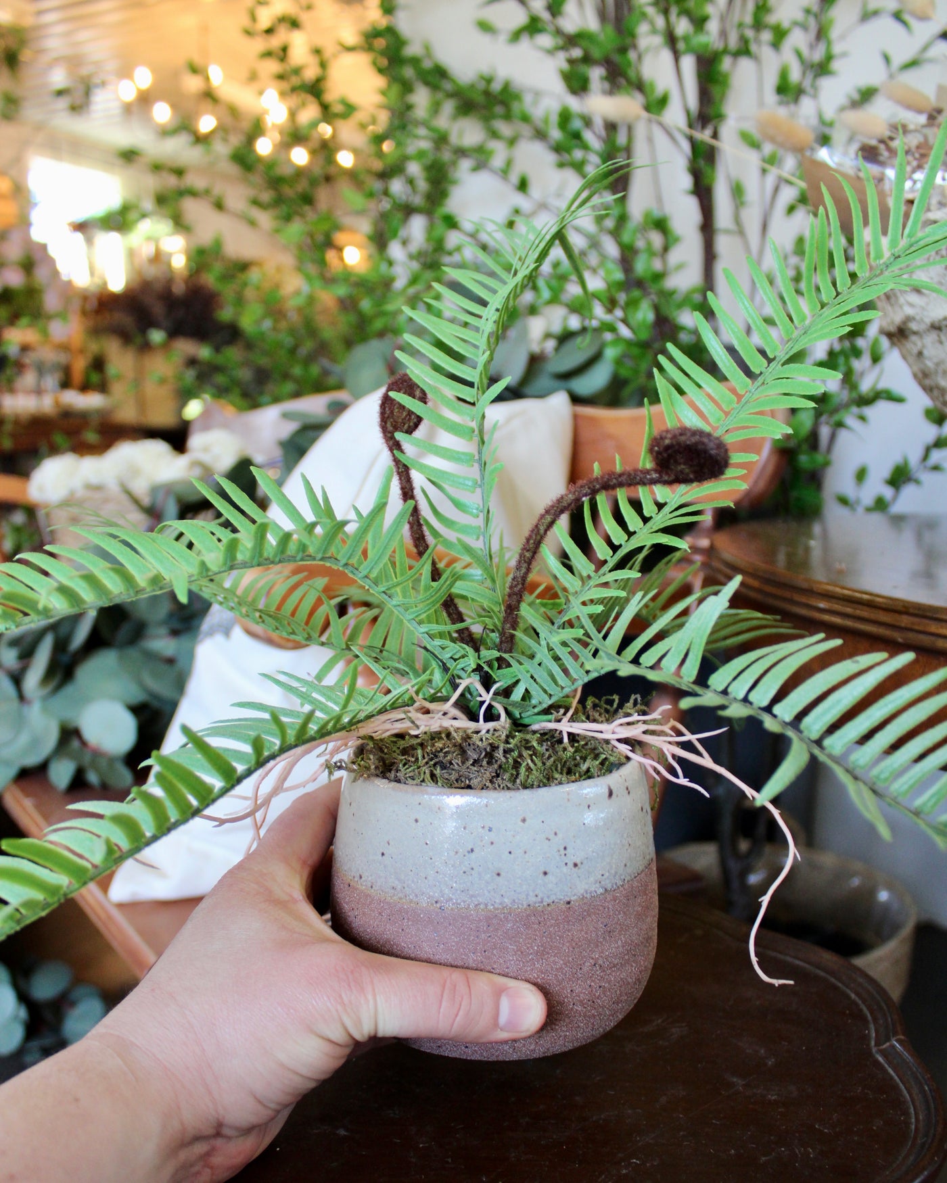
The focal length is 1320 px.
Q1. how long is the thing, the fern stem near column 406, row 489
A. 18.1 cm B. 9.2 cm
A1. B. 9.2 cm

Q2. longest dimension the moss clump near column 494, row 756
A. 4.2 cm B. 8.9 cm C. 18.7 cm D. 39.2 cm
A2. B. 8.9 cm

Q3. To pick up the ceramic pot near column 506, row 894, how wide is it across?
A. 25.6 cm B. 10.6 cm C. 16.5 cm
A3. B. 10.6 cm

